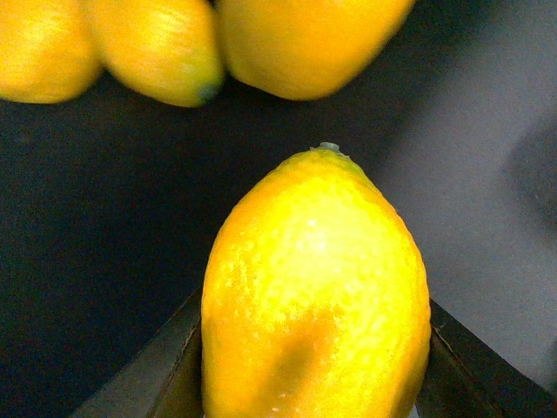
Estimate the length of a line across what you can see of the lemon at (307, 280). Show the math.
Physical span: about 5.0 cm
Edge pixels: (204, 280), (426, 280)
Span in pixels = 426 - 204 = 222 px
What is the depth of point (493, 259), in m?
0.155
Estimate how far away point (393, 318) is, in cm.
6.7
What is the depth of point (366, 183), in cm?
8.0
